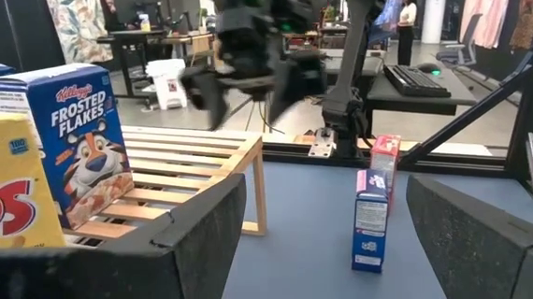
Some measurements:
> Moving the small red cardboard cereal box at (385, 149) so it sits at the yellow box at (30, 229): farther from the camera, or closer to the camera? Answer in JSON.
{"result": "closer"}
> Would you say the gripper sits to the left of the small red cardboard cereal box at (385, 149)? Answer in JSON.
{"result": true}
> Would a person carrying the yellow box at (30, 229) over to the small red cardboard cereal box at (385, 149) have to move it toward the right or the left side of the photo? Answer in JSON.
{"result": "right"}
